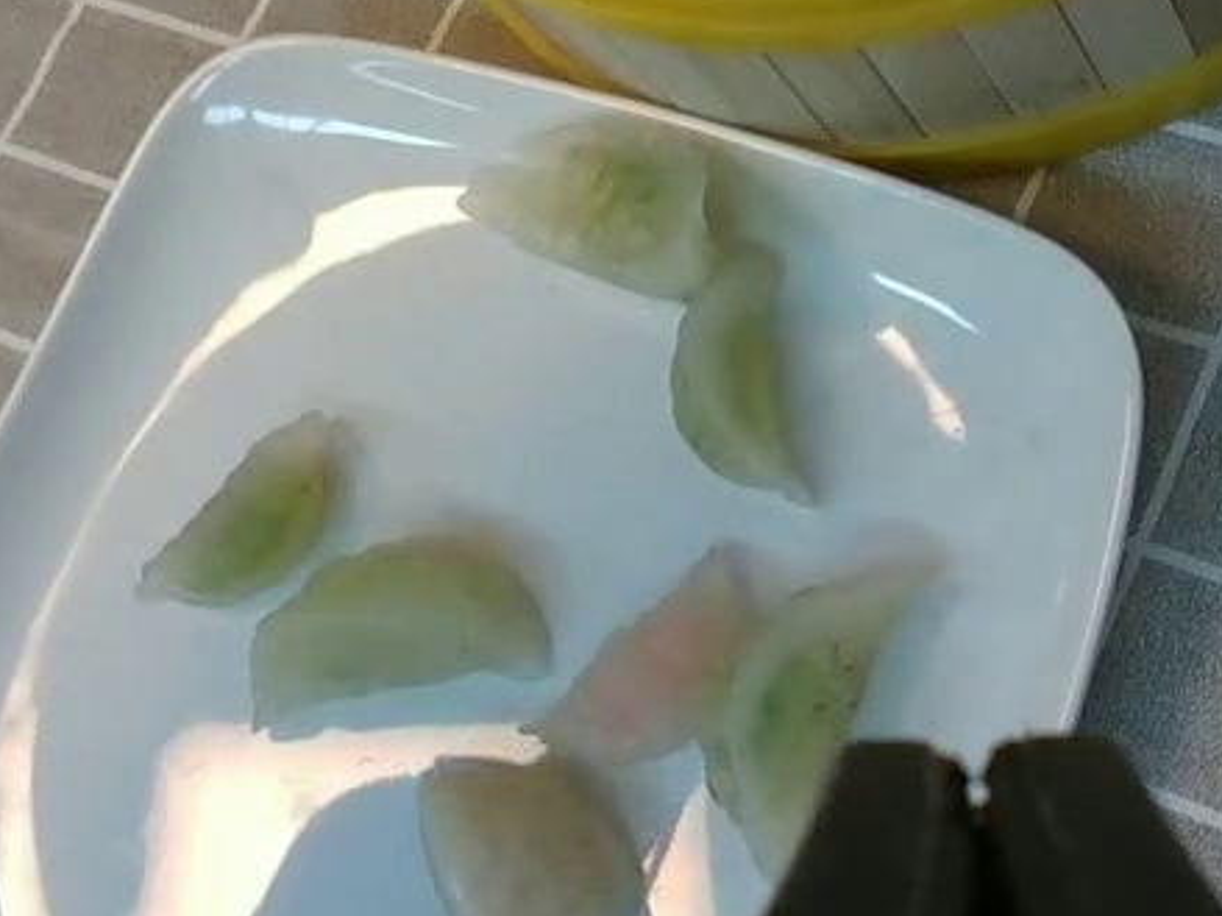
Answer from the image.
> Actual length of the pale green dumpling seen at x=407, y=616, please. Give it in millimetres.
57 millimetres
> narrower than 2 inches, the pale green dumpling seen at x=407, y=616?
yes
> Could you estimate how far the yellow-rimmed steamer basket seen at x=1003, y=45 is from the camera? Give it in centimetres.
44.4 centimetres
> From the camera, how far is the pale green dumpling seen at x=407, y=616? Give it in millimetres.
476 millimetres
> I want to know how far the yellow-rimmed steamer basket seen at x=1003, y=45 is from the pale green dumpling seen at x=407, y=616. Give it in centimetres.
15.6 centimetres
